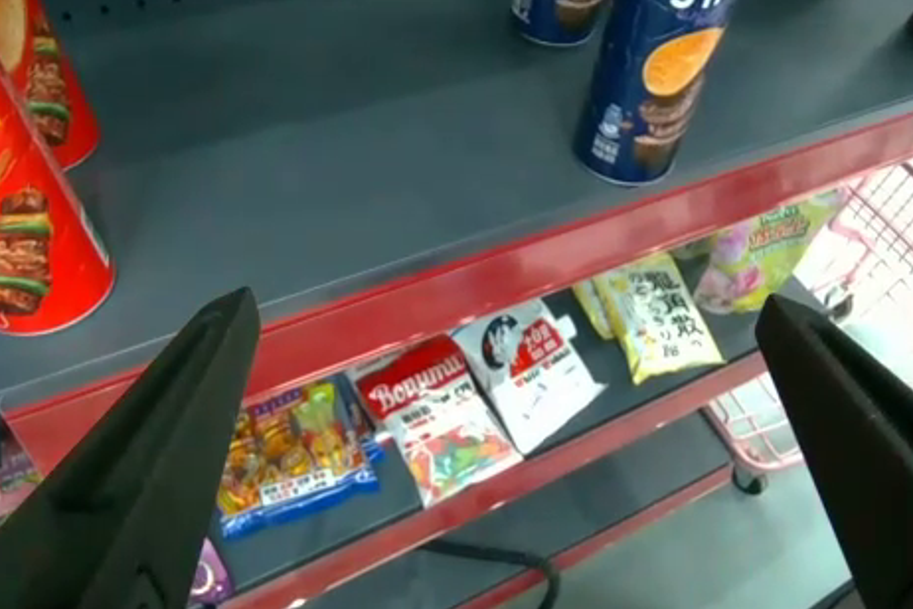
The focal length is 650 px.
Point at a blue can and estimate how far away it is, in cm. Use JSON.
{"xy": [668, 18], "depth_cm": 32.9}
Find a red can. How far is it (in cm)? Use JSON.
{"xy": [14, 12], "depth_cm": 31.5}
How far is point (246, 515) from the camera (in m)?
0.650
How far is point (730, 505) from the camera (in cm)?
129.3
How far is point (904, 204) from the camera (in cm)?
79.8
